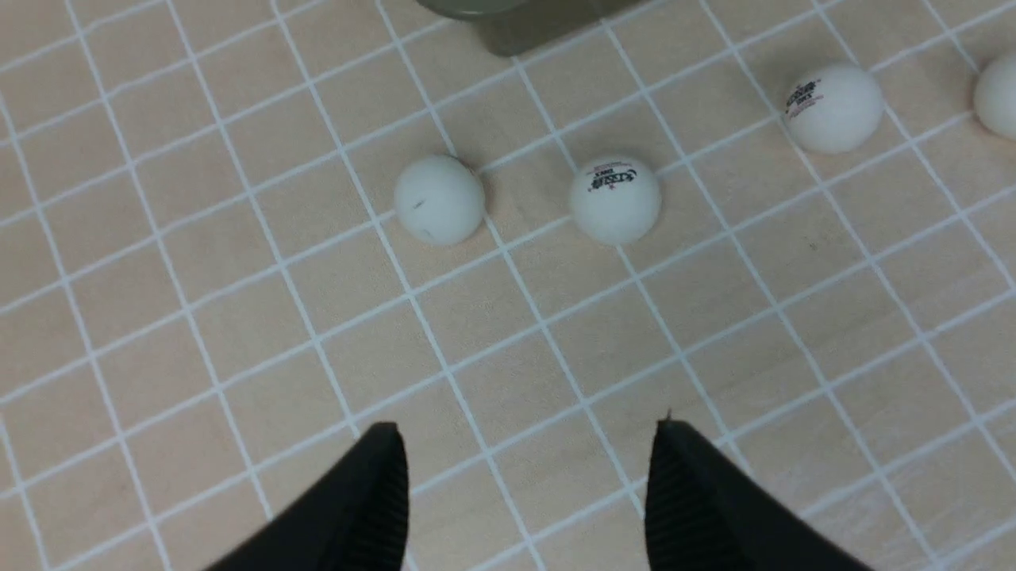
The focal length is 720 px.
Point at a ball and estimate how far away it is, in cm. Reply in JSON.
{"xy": [834, 100], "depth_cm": 30.1}
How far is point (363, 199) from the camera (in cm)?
33.6
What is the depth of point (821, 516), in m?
0.293
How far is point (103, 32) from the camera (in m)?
0.364
